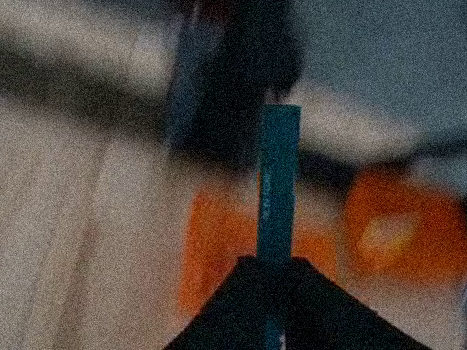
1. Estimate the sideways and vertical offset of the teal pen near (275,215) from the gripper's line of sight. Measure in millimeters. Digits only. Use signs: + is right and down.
(-1, -18)
